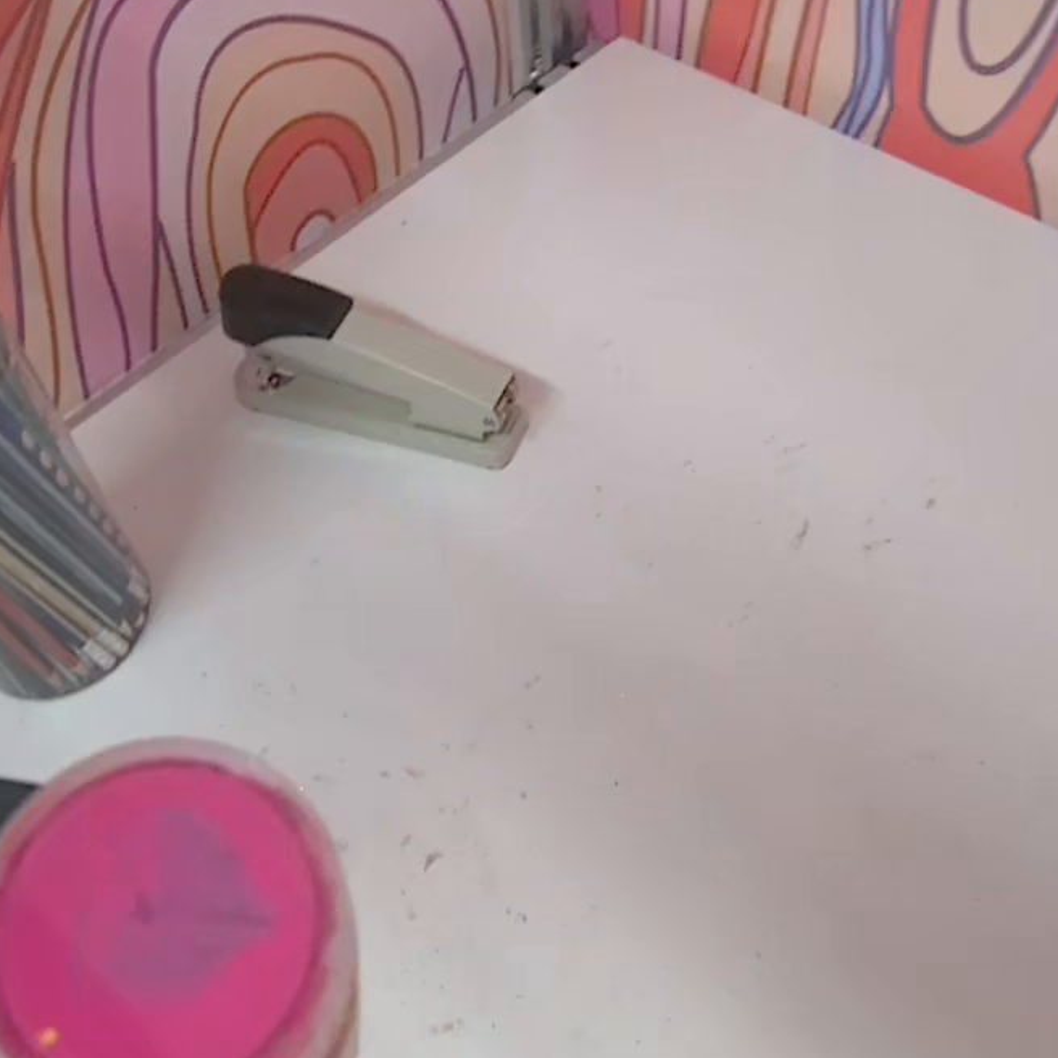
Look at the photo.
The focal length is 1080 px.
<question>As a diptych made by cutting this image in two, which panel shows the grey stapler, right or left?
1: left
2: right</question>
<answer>1</answer>
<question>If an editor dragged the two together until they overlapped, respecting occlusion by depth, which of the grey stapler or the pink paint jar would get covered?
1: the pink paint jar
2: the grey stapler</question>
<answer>2</answer>
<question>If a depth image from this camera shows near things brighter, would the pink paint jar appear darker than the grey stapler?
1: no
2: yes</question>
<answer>1</answer>
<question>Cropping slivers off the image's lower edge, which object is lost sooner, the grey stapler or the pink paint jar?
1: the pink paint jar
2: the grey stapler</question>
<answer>1</answer>
